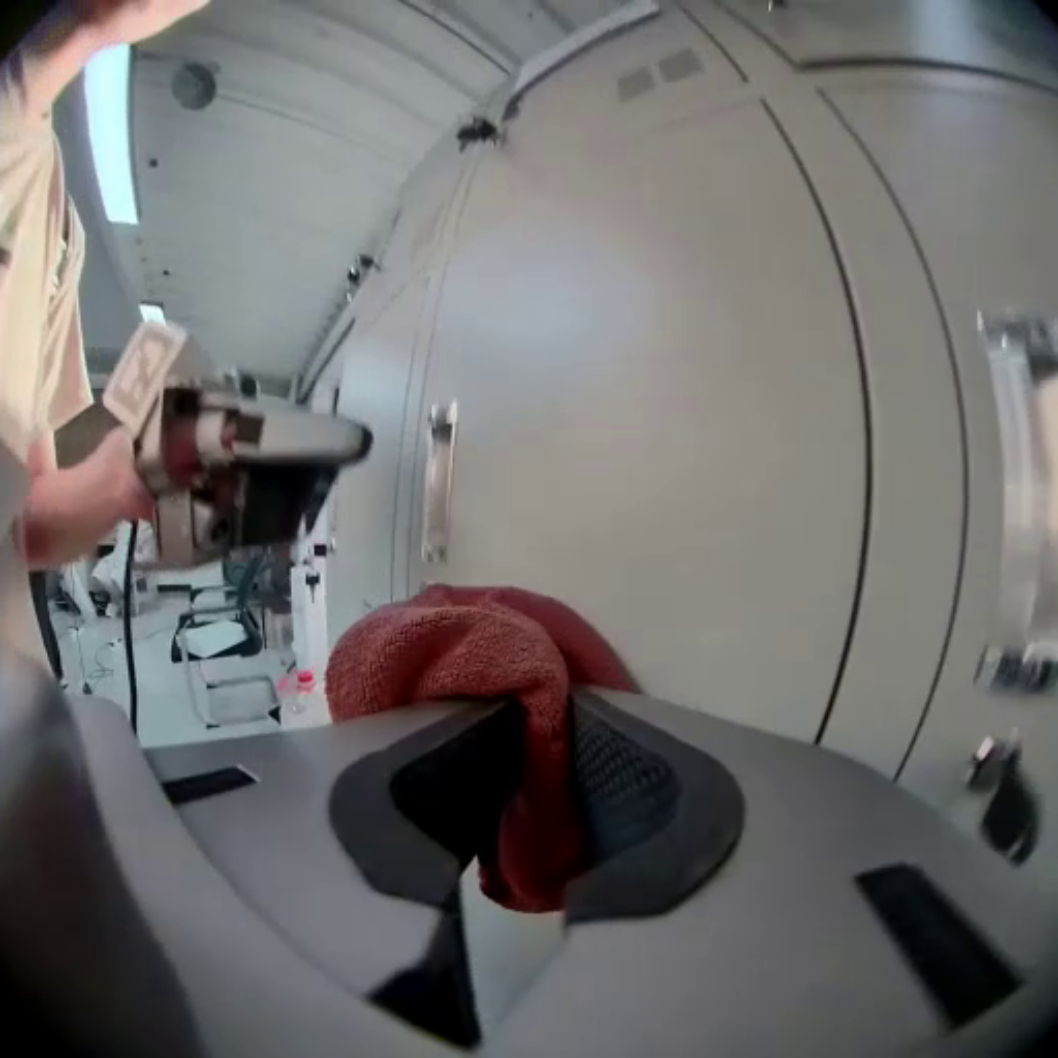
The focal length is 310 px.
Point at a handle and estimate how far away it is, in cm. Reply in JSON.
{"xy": [434, 534], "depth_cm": 21.2}
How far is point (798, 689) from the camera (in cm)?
7.7
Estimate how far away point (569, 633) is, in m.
0.11
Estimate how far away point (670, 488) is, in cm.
10.9
